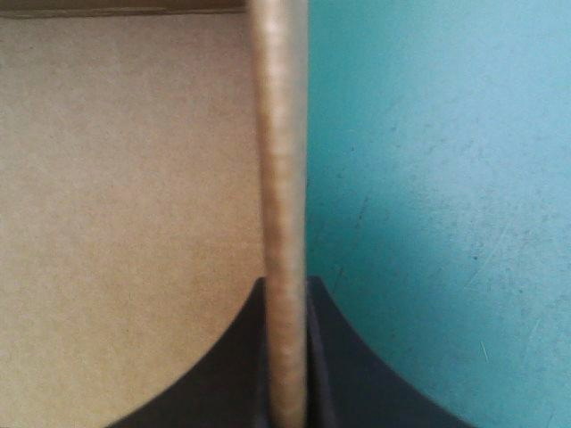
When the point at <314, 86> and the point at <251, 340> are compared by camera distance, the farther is the point at <314, 86>.
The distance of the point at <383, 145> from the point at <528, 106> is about 3.8 in.
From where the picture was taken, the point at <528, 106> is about 11.5 in away.
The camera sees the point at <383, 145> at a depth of 12.7 in.
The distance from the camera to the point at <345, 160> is 13.0 in.
